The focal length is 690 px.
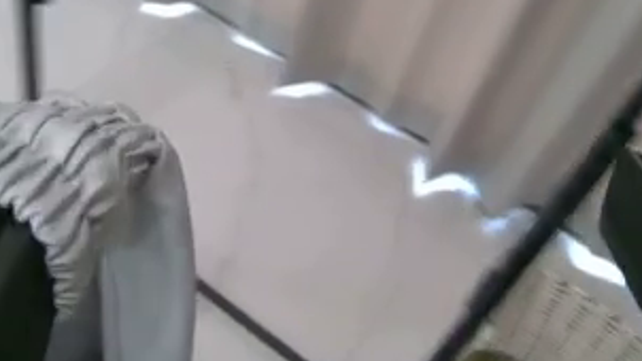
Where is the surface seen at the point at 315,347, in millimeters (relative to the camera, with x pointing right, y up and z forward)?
(-11, -294, 1204)

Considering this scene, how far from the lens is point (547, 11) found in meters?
1.268

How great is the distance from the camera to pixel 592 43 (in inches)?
48.63

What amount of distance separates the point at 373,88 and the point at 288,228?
443 millimetres

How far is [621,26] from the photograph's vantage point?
1.182 meters

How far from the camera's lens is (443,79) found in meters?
1.515

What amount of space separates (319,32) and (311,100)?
0.563ft

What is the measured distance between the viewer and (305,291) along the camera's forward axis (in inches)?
50.33

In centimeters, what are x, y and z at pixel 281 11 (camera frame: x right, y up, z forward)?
(-9.5, 39.8, 162.6)

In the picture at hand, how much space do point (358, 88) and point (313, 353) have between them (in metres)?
0.701

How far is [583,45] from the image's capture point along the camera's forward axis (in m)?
1.253

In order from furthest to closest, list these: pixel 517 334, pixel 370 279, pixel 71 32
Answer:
pixel 71 32 → pixel 370 279 → pixel 517 334

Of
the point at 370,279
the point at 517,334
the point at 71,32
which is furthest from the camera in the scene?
the point at 71,32

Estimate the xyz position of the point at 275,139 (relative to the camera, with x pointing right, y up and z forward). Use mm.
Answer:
(-104, 91, 1530)

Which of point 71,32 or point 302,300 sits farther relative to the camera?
point 71,32

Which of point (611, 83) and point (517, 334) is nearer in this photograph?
point (517, 334)

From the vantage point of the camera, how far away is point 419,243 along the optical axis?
56.61 inches

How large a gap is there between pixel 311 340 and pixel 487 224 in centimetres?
52.9

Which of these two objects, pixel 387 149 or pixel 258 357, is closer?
pixel 258 357

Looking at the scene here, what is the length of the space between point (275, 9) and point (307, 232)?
0.579m

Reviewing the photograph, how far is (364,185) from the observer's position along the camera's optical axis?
150.6 cm

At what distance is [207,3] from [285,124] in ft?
1.420

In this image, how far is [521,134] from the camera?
4.607 ft
